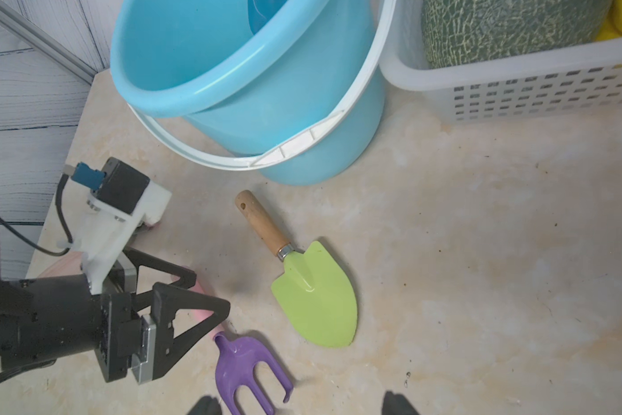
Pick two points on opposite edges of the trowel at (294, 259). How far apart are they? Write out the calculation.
Real size ≈ 17.4 cm
Opposite edges: (253, 194), (347, 344)
Size in pixels = √((347 − 253)² + (344 − 194)²) = 177 px
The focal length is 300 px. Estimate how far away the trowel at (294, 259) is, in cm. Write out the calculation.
Distance from the camera = focal length × real size / size in pixels = 300 × 17.4 / 177 = 29.5 cm
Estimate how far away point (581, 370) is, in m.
0.20
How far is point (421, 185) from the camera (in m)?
0.28
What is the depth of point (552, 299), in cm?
21.5
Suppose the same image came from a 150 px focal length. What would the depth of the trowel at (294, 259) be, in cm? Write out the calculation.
Distance from the camera = focal length × real size / size in pixels = 150 × 17.4 / 177 = 14.7 cm
